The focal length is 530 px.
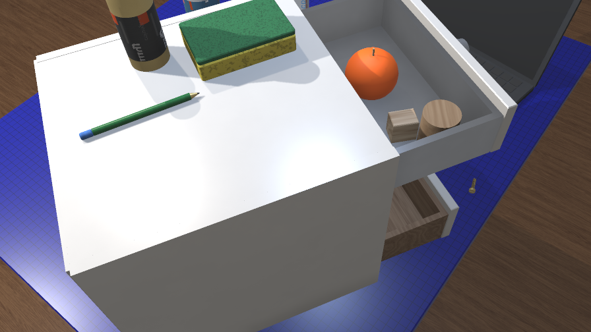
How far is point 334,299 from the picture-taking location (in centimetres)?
71.0

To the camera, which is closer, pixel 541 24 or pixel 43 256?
pixel 43 256

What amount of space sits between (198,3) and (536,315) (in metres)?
1.20

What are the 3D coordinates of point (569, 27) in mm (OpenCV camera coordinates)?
(1115, -562, 2145)

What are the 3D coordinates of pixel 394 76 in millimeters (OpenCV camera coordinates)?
(117, -106, 625)

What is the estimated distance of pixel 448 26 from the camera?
984 millimetres

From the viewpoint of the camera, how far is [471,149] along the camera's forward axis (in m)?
0.58

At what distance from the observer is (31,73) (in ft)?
7.03

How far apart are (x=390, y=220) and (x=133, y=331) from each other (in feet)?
1.26

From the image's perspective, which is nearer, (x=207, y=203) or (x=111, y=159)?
(x=207, y=203)

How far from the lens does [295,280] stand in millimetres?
616

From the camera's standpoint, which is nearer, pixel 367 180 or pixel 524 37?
pixel 367 180

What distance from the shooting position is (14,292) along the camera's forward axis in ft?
5.14

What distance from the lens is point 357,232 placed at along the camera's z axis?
0.58 m

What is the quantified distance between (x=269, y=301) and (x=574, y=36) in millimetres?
1994

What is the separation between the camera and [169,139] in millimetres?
523

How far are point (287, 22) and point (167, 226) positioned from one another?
0.26 meters

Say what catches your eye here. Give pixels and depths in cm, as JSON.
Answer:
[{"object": "block", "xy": [402, 125], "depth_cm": 59.3}, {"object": "pen", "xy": [136, 115], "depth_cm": 53.5}, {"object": "sponge", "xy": [237, 37], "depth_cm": 56.5}]
